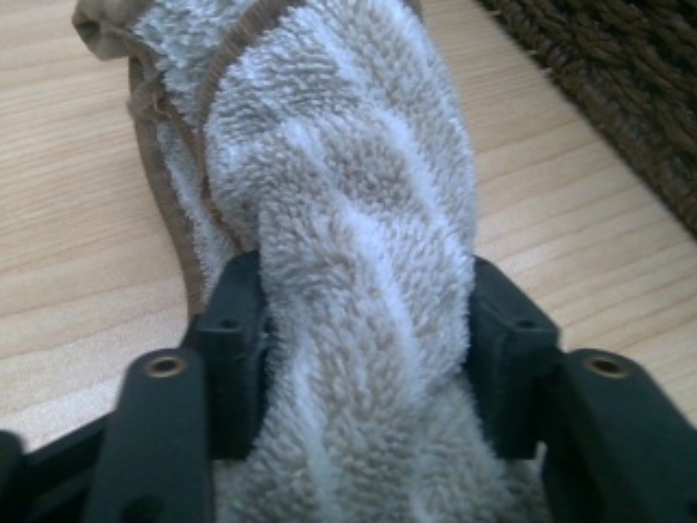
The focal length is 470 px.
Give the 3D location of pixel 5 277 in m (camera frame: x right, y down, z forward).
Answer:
(-0.100, 0.005, 0.129)

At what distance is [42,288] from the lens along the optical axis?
12.8 cm

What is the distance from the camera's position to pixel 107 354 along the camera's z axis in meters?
0.123

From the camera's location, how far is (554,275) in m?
0.148

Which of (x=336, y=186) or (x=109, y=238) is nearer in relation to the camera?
(x=336, y=186)

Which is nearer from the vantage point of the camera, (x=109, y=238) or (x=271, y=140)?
(x=271, y=140)

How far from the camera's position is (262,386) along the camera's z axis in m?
0.079

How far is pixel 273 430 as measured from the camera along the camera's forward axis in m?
0.077

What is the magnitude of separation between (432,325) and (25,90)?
16.7 cm

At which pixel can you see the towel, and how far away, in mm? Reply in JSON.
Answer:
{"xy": [345, 197], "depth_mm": 84}

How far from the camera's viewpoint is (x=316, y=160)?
0.277 feet

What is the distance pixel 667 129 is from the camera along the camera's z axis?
15.2 centimetres

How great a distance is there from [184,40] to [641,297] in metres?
0.143

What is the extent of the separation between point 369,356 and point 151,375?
0.111 ft

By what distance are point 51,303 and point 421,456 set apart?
110mm

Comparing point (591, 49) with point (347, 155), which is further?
point (591, 49)

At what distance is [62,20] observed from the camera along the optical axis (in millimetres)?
175

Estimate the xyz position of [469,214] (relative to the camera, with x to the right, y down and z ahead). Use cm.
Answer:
(2.3, -0.9, 9.3)
